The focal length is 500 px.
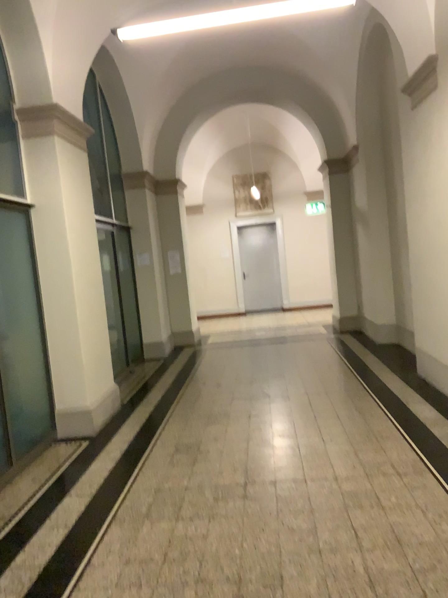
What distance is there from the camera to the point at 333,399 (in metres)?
4.79

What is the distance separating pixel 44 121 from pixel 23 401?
8.08 ft

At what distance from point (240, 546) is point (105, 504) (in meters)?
1.09

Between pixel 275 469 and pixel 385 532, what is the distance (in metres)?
0.99

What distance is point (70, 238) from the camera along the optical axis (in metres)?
4.67

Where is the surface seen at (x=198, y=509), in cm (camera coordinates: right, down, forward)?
(-15, 131, 303)

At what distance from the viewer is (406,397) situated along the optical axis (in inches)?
175

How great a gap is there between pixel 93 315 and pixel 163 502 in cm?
226

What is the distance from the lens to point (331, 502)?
298 cm

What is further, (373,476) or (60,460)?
(60,460)

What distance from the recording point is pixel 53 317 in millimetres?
4613

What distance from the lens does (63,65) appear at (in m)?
4.56

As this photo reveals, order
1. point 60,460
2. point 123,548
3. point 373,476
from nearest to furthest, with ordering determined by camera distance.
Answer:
point 123,548
point 373,476
point 60,460

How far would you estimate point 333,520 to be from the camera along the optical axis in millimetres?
2775

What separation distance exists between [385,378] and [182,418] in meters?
2.04

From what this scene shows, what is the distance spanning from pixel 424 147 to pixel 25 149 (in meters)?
3.64

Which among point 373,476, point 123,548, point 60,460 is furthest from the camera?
point 60,460

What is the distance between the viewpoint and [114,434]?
4.57 m

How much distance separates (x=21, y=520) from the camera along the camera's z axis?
3084mm

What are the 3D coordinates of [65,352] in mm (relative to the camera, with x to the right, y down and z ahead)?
(-1470, 562, 4664)

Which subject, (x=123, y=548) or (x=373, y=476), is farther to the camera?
(x=373, y=476)

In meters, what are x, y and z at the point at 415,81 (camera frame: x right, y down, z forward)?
(1.85, -2.02, 4.80)
